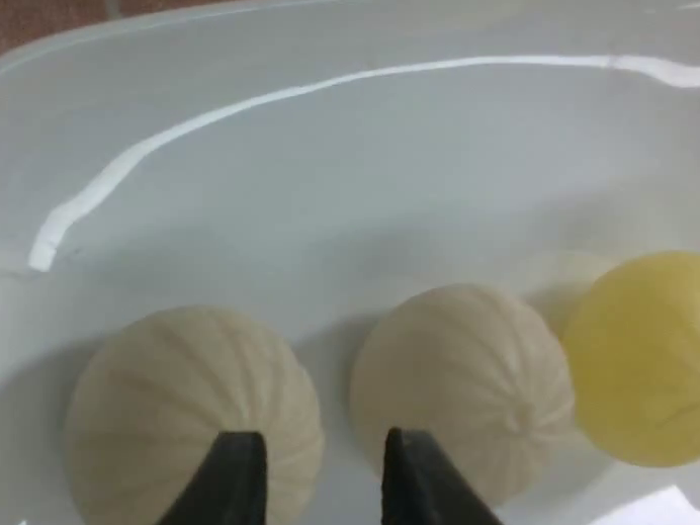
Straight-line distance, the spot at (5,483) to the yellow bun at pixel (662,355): 0.147 meters.
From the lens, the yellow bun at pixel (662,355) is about 0.216 meters away.
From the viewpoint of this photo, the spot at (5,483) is 0.180 meters away.
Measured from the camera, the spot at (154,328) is 0.178 meters away.
